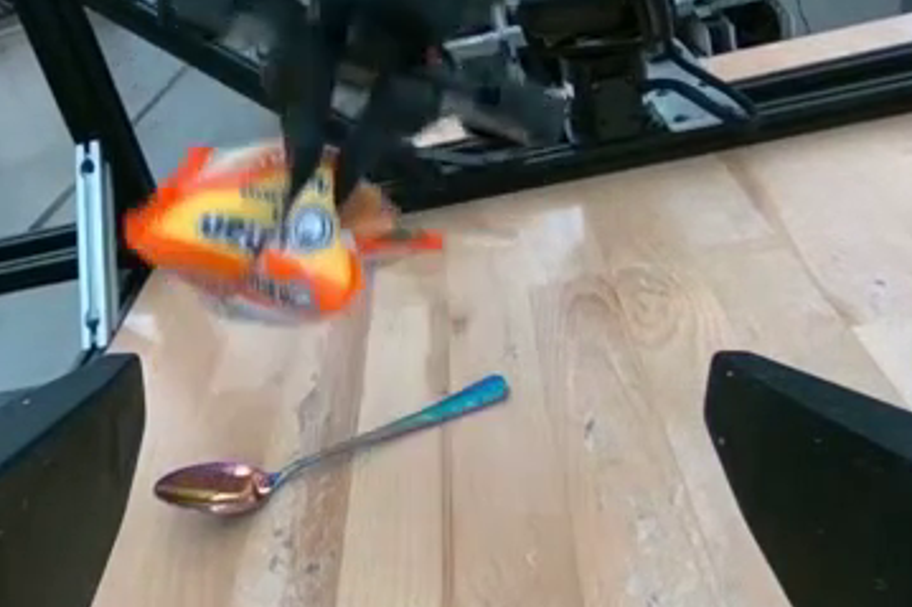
To reach the spoon at (x=224, y=488), the hand has to go left.
Depth-wise, along the approach, the spoon at (x=224, y=488) lies in front of the fingers by 8 inches.
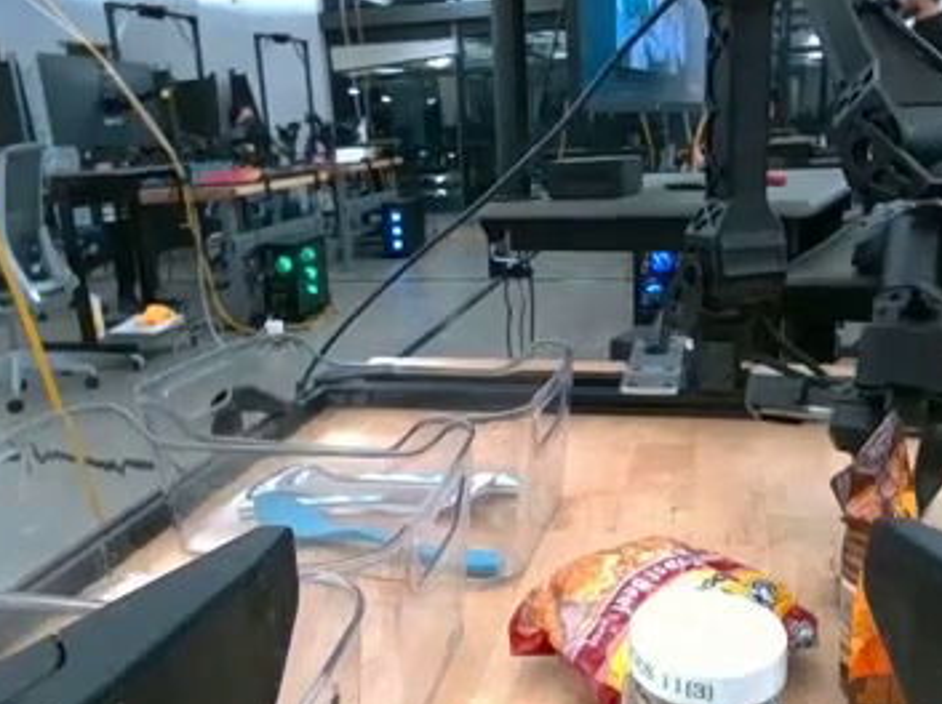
Depth-wise, along the approach, the packet at (x=575, y=612) lies in front of the fingers by 10 inches.
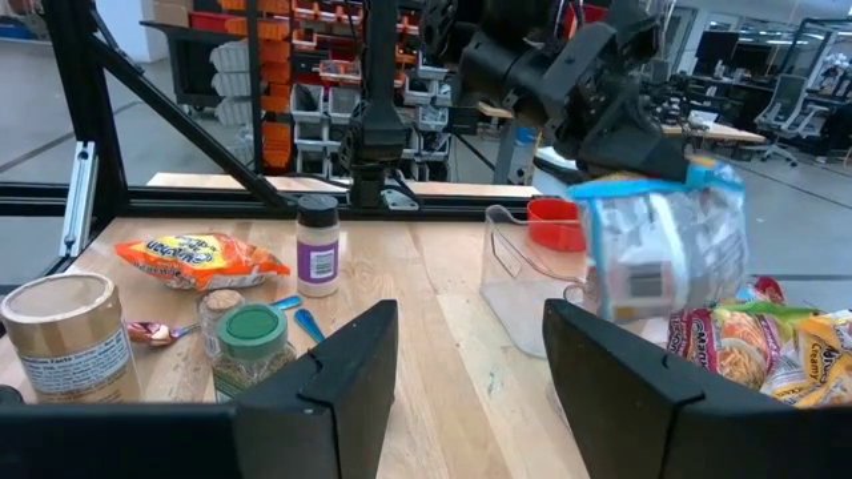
Depth-wise, along the approach, the packet at (x=663, y=226) lies in front of the fingers by 7 inches.
